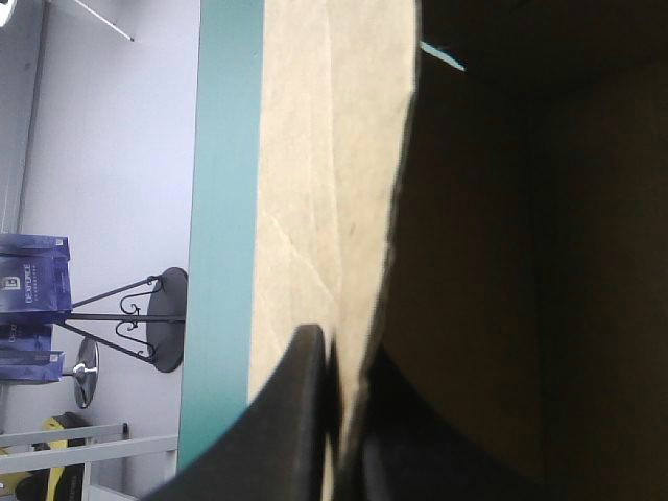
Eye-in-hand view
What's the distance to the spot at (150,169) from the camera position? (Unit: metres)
3.458m
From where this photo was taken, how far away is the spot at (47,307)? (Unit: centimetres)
275.3cm
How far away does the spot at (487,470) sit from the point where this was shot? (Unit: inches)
2.5in
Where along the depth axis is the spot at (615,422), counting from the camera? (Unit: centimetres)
23.2cm
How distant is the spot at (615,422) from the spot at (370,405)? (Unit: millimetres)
202mm
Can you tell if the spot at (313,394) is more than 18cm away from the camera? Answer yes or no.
no
